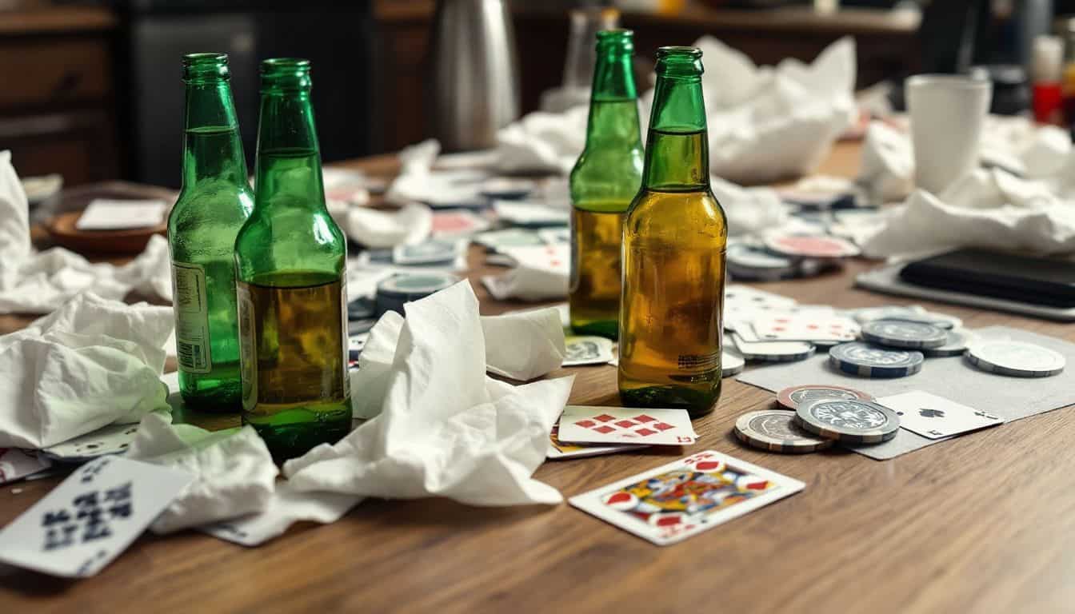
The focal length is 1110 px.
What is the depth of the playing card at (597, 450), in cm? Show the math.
Edges: (554, 425), (647, 447)
Actual size: about 6.8 cm
Size in the image = sqrt((647 - 554)^2 + (447 - 425)^2) = 96 px
Distance from the camera = focal length * actual size / size in the image = 1110 * 6.8 / 96 = 78.6 cm
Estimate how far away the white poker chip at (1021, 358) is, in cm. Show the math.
Edges: (965, 351), (1065, 365)
Actual size: about 8.9 cm
Size in the image = sqrt((1065 - 965)^2 + (365 - 351)^2) = 101 px
Distance from the camera = focal length * actual size / size in the image = 1110 * 8.9 / 101 = 97.8 cm
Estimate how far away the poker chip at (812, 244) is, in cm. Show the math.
Edges: (766, 244), (858, 248)
Actual size: about 11.0 cm
Size in the image = sqrt((858 - 766)^2 + (248 - 244)^2) = 92 px
Distance from the camera = focal length * actual size / size in the image = 1110 * 11.0 / 92 = 132.7 cm
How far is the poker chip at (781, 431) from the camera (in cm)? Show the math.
Edges: (734, 435), (832, 442)
Actual size: about 7.2 cm
Size in the image = sqrt((832 - 734)^2 + (442 - 435)^2) = 98 px
Distance from the camera = focal length * actual size / size in the image = 1110 * 7.2 / 98 = 81.6 cm
